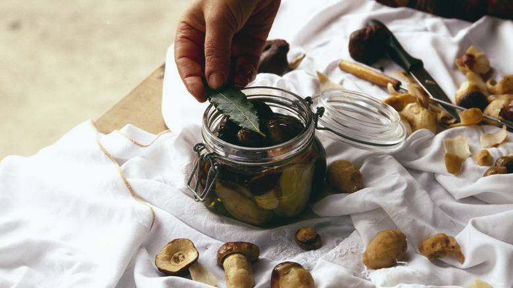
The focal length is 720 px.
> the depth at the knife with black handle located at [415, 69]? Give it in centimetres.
82.2 centimetres
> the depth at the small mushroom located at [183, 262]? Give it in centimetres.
61.1 centimetres
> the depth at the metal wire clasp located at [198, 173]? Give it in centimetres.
64.2 centimetres
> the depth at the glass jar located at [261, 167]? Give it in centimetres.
61.3 centimetres
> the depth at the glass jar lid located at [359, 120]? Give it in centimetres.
70.0 centimetres
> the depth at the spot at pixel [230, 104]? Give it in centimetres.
63.1 centimetres
